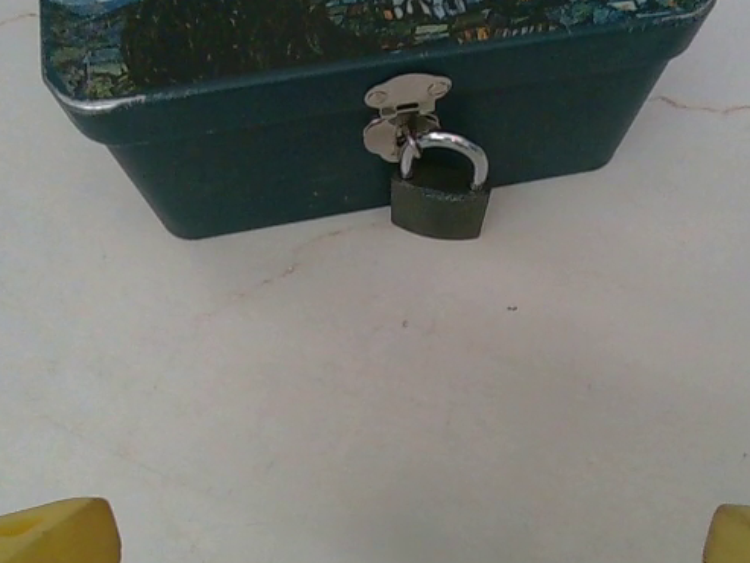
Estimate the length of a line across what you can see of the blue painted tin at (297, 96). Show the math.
Actual size ≈ 16.5 cm
Edge pixels: (55, 96), (647, 96)
Size in pixels = 647 - 55 = 592 px
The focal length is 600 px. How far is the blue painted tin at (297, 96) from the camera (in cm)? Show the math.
Depth = focal length × actual size / size in pixels = 600 × 16.5 / 592 = 16.7 cm
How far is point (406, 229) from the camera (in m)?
0.211
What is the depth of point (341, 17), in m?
0.149
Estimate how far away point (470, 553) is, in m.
0.178
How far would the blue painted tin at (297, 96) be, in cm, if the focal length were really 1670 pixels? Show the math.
Depth = focal length × actual size / size in pixels = 1670 × 16.5 / 592 = 46.5 cm
